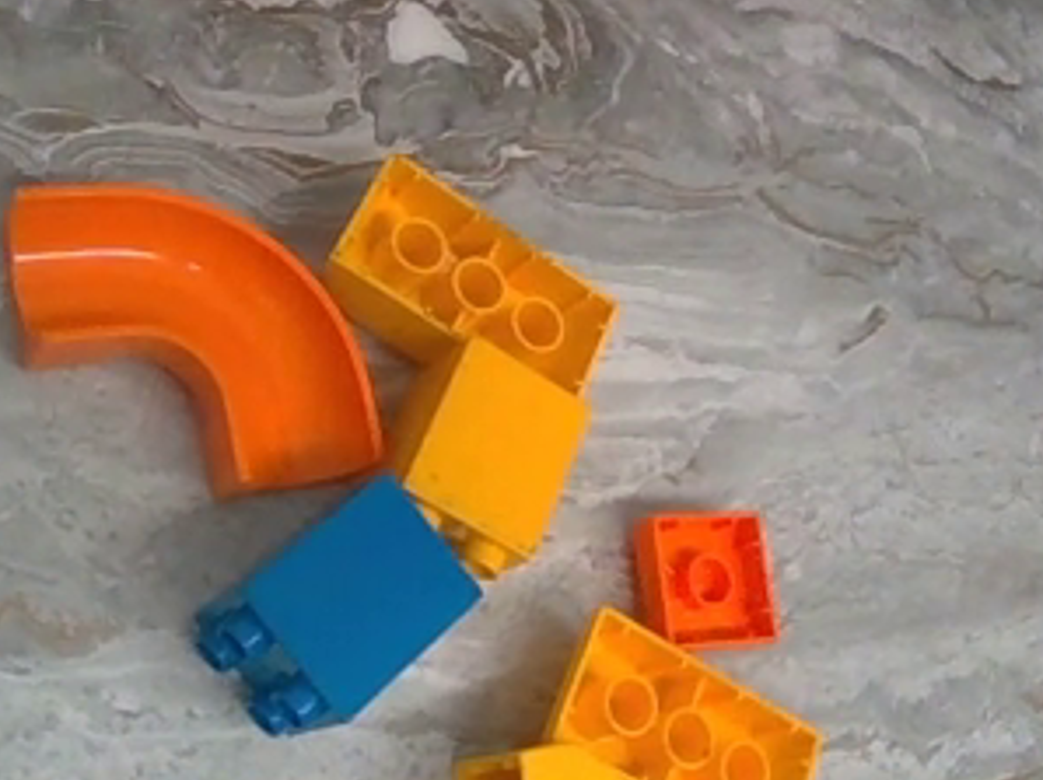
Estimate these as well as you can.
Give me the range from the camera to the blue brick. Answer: 0.257 m.
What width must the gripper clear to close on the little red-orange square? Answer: 0.034 m.
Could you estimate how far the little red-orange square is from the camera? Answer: 0.328 m.
